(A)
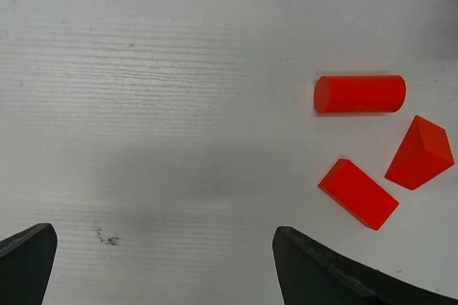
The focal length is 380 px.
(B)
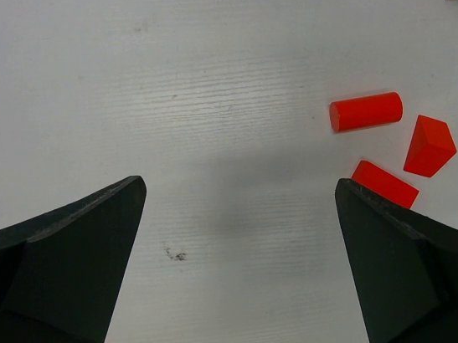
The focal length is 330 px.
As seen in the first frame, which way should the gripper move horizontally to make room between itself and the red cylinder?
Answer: left
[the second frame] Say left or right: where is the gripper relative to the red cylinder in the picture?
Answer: left
